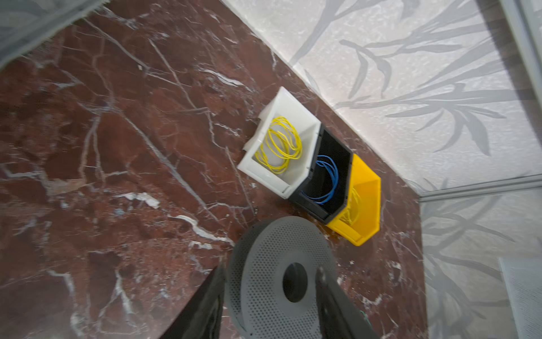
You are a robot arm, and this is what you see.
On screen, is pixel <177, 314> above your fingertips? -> no
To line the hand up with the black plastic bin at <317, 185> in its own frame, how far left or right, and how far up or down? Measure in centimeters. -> right 12.7, down 16.8
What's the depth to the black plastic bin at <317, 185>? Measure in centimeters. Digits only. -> 49.0
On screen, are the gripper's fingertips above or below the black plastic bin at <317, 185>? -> below
